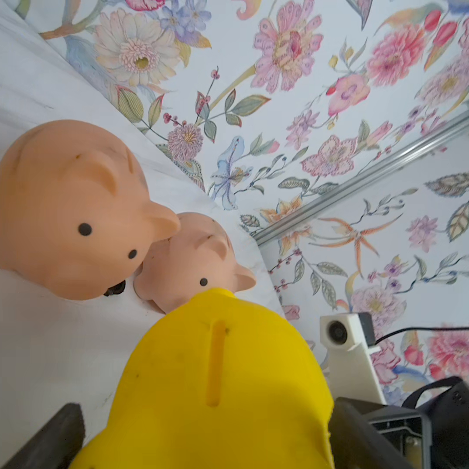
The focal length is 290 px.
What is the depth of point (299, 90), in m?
0.617
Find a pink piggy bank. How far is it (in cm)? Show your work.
Pixel: (79, 222)
Opposite edges: (16, 271), (129, 150)
Size in pixels = sqrt((129 - 16)^2 + (271 - 150)^2) = 166 px
True size ≈ 10.1 cm
Depth = focal length * true size / size in pixels = 290 * 10.1 / 166 = 17.6 cm
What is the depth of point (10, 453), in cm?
15.1
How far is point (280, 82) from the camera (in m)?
0.593
